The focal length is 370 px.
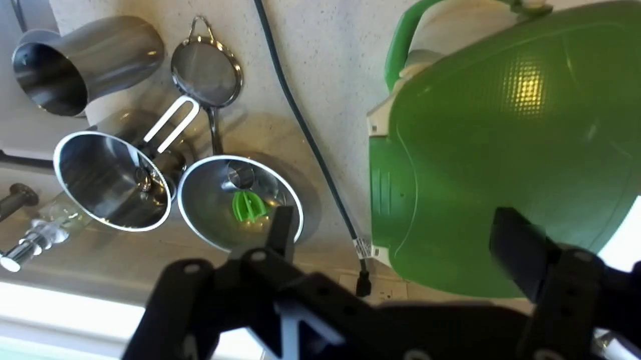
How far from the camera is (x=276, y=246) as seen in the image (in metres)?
0.13

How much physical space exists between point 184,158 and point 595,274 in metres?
0.57

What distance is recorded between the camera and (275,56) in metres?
0.48

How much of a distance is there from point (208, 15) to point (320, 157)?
0.800 ft

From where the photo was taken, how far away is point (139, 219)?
23.30 inches

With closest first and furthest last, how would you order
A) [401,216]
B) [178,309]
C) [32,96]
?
[178,309] < [401,216] < [32,96]

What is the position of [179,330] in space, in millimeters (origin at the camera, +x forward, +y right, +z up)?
(84, -33, -34)

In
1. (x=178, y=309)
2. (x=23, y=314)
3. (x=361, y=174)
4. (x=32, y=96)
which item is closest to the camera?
(x=178, y=309)

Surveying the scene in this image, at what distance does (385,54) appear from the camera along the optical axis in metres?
0.47

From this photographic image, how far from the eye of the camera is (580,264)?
11.2 cm

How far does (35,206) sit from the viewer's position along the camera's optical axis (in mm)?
716

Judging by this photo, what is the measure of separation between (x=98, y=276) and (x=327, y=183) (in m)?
0.45

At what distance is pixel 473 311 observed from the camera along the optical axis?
0.09 metres

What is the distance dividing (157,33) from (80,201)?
0.29m

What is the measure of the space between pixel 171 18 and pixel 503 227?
1.601 ft

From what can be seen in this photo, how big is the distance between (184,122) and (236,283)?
0.44 meters

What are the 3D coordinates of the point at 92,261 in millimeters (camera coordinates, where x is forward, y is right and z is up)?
(685, -426, -150)

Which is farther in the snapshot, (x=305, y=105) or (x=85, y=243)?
(x=85, y=243)

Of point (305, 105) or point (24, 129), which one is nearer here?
point (305, 105)

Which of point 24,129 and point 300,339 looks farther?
point 24,129

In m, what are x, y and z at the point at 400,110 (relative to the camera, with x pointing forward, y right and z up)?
(0.251, 0.054, 0.049)

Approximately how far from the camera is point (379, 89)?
49.1cm

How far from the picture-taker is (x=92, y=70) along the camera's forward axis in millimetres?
391
